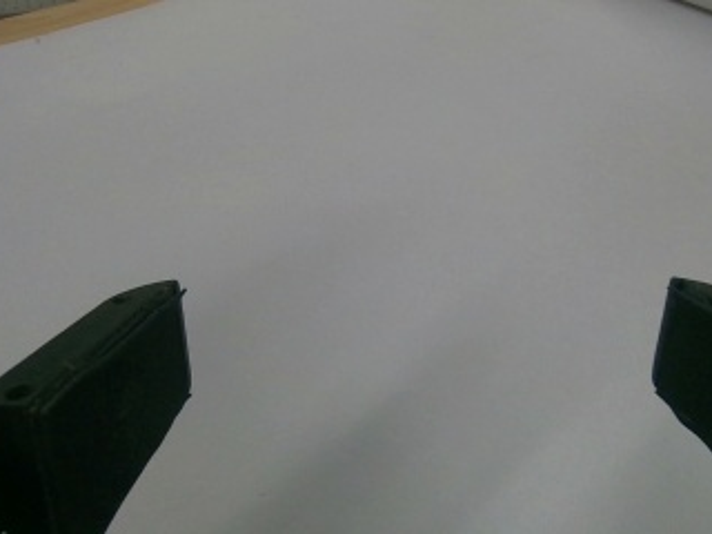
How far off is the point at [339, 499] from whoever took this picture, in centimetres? 14.2
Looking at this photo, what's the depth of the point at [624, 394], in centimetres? 16.0
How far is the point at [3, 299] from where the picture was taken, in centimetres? 19.0
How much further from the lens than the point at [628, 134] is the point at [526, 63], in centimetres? 4.7
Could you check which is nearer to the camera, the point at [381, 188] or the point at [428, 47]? point at [381, 188]
